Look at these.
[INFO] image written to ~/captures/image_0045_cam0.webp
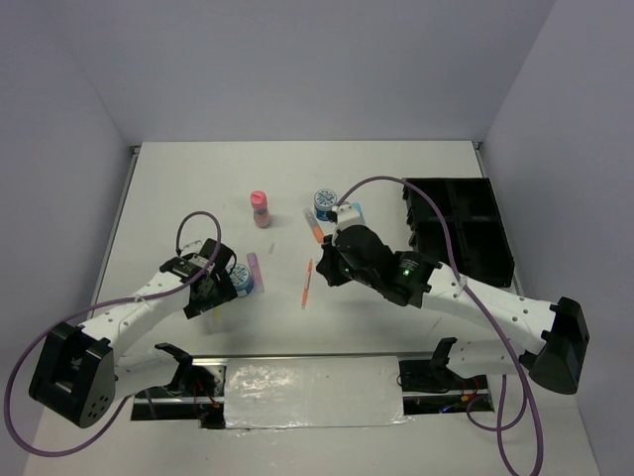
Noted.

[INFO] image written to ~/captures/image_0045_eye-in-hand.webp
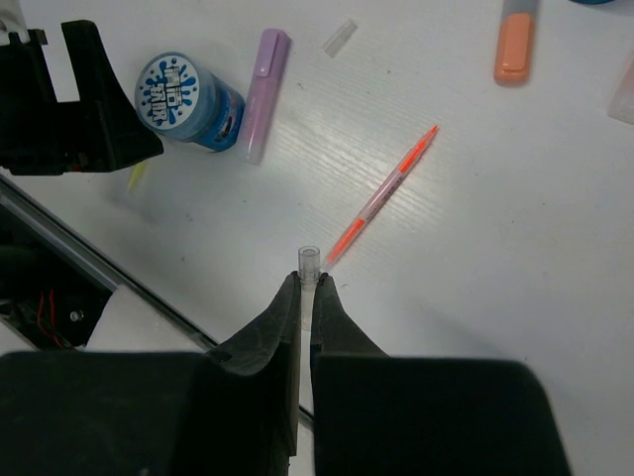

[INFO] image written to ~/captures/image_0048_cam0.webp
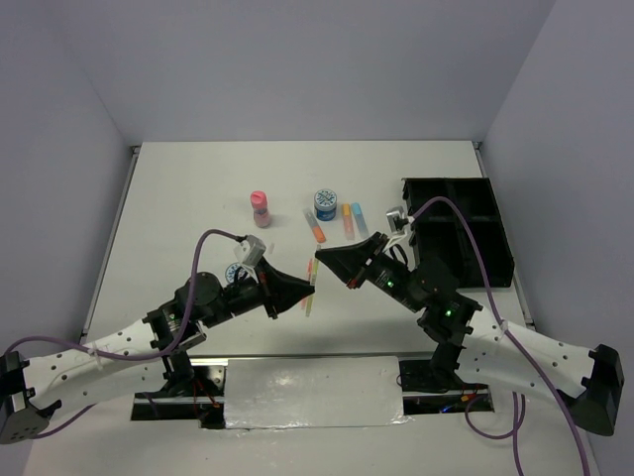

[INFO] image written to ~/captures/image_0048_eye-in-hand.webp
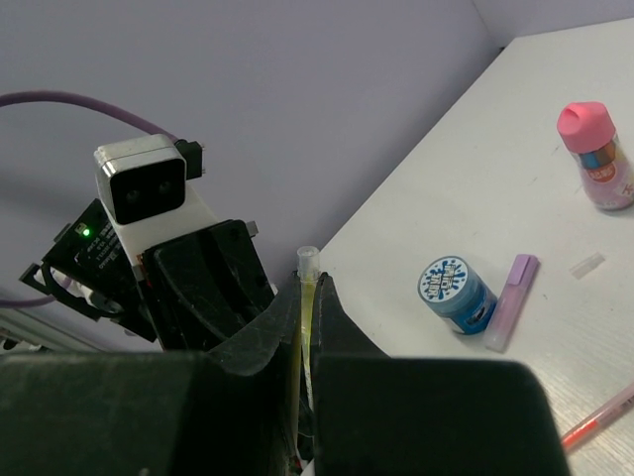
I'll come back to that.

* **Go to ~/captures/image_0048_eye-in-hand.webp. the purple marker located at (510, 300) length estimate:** 115 mm
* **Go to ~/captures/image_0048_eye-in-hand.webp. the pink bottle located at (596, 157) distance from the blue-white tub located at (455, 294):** 189 mm
